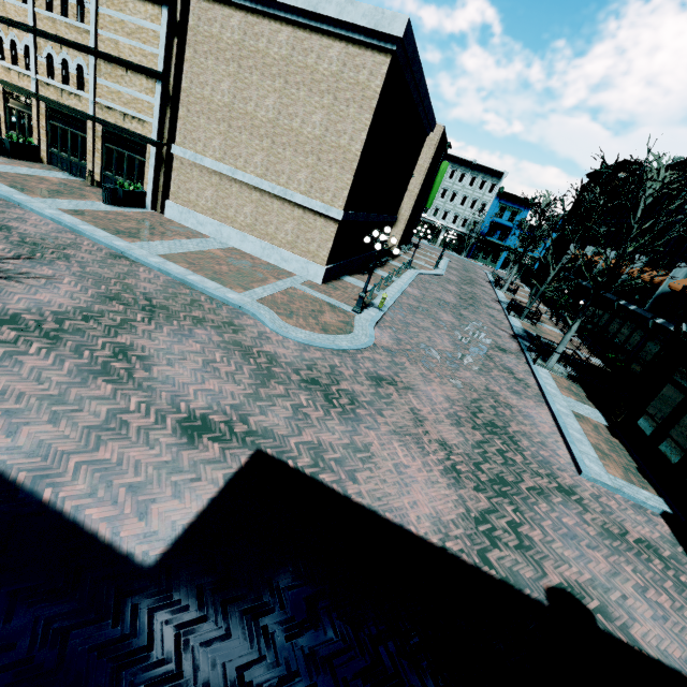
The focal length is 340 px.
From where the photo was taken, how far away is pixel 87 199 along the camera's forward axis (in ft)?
53.9

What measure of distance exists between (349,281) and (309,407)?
38.9ft

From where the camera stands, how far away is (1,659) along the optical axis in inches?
128

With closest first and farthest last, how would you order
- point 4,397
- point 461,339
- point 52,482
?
point 52,482, point 4,397, point 461,339

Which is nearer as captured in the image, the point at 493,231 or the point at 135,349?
the point at 135,349

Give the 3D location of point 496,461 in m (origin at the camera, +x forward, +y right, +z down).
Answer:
(8.77, 3.90, 3.00)

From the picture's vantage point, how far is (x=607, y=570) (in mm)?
6738

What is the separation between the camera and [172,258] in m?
13.3

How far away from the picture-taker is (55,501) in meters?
4.58

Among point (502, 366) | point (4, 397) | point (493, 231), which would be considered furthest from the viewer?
point (493, 231)

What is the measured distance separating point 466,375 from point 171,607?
11441mm

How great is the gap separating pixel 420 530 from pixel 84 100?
80.1 feet

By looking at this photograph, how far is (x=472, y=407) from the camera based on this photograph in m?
10.9

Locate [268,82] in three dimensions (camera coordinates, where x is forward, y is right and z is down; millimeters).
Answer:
(14625, -3176, -11129)

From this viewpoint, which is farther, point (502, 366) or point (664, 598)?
point (502, 366)

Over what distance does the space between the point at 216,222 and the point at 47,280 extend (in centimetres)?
940

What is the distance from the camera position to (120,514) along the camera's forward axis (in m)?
4.70

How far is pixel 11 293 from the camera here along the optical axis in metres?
8.22

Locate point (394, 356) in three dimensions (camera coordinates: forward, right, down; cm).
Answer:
(1238, 184, 48)

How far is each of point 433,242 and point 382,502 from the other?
5828cm

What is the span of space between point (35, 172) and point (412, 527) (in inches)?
929

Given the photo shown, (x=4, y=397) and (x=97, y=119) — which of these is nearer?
(x=4, y=397)

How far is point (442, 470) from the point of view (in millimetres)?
7742
